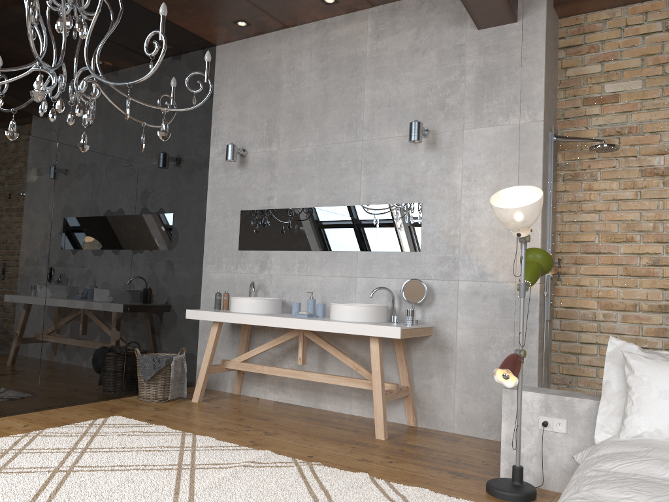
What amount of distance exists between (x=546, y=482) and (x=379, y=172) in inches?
102

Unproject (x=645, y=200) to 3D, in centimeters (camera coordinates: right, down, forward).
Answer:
(166, -27, 309)

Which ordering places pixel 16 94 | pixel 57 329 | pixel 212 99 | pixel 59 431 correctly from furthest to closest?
pixel 212 99
pixel 57 329
pixel 16 94
pixel 59 431

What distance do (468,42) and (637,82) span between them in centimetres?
152

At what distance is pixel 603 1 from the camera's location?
3.28 meters

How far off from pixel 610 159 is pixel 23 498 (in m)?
3.37

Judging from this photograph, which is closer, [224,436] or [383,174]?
[224,436]

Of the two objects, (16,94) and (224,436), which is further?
(16,94)

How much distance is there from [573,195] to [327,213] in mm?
2156

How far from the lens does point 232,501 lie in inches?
104

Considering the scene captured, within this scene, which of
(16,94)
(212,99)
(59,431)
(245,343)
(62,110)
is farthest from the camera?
(212,99)

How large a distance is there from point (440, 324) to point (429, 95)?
5.81 feet

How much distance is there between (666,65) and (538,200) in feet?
3.62

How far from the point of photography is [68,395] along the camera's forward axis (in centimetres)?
445

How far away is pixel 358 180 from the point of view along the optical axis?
4.78 meters

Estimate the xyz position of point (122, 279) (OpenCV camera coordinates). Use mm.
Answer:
(-1780, 239, 4863)

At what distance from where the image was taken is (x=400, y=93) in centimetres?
465

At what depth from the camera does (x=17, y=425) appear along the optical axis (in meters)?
3.84

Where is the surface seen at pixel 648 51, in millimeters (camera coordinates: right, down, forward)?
(1702, -1082, 3140)

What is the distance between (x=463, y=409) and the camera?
13.7 ft

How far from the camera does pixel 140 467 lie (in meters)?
3.05

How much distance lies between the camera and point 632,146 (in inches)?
124
